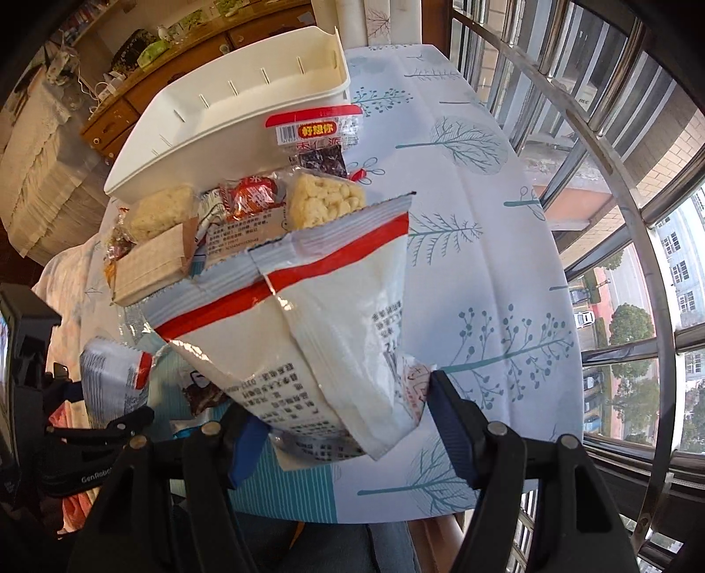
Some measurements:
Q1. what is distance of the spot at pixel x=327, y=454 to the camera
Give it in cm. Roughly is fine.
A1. 9 cm

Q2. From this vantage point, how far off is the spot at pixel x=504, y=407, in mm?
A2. 176 mm

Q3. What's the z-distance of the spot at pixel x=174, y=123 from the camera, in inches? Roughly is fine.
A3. 12 in

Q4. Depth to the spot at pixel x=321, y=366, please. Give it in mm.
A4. 72 mm

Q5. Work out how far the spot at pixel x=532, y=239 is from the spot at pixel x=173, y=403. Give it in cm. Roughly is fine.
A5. 38 cm

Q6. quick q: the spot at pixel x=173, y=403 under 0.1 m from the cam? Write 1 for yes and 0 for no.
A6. 0

